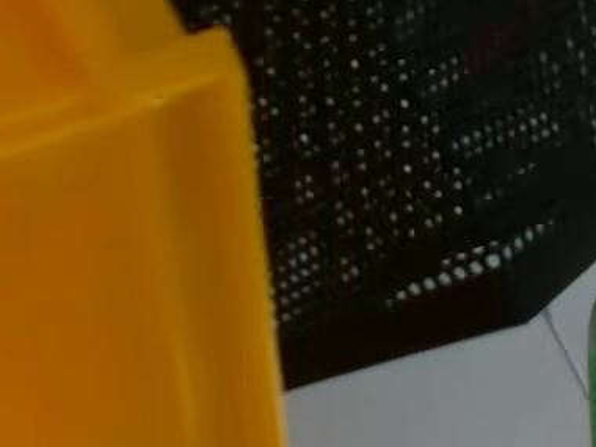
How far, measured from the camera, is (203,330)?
0.12 meters

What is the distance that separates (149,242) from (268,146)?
0.164 feet

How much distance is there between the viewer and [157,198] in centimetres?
11.5

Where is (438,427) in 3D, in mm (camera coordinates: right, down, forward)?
(68, 98, 461)

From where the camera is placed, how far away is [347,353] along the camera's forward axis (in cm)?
16.6

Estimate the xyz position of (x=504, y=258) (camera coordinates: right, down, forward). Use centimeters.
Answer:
(3.0, 0.5, 13.8)

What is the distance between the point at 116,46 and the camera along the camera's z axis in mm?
106

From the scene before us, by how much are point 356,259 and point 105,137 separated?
61 millimetres

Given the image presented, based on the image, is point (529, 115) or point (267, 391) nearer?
point (267, 391)

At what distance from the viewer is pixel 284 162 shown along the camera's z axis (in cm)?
16.1

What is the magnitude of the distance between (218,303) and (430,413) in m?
0.35

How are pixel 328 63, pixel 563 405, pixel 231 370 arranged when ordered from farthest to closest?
pixel 563 405
pixel 328 63
pixel 231 370

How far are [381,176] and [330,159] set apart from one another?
0.42 inches

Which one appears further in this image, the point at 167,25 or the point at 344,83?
the point at 344,83

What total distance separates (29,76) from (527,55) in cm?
8.6

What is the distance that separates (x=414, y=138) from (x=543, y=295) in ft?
0.10

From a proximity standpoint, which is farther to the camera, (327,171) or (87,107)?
(327,171)

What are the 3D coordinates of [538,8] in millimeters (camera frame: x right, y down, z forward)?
(42, -37, 161)

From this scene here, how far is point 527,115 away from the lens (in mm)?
150

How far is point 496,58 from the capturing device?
5.88 inches

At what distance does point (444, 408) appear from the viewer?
0.47 m

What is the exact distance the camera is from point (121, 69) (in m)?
0.10

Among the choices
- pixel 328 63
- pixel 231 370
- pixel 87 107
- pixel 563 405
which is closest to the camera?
pixel 87 107
